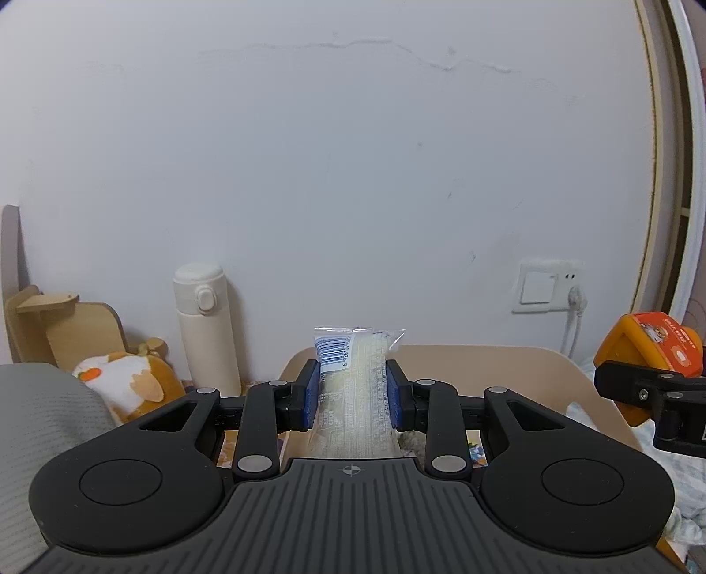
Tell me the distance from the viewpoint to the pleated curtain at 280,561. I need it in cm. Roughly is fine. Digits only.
Not in view.
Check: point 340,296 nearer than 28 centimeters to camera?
No.
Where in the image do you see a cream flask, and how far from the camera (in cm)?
205,326, 35 centimeters
